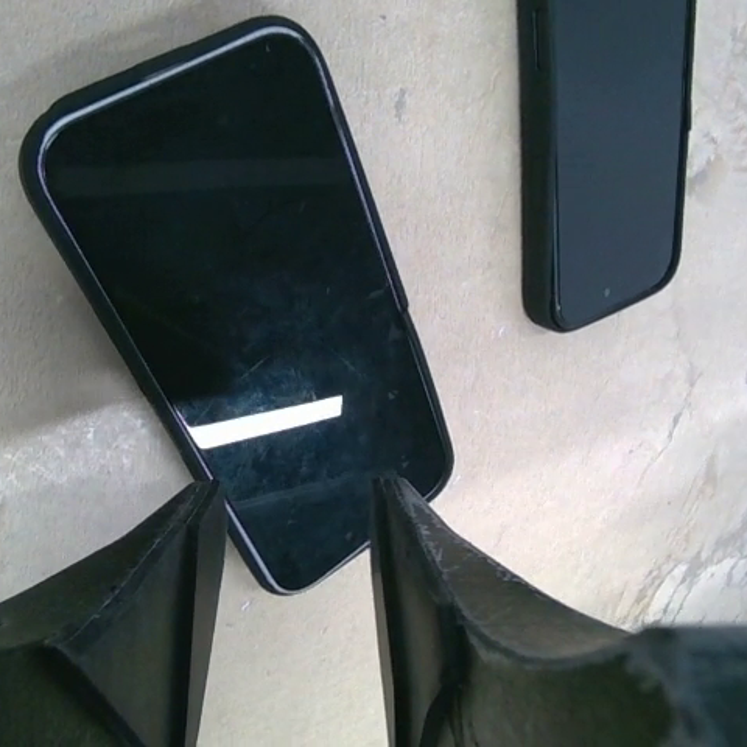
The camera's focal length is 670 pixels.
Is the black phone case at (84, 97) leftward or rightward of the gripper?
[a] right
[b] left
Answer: b
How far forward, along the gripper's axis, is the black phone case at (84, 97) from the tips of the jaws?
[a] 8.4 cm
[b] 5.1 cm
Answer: b
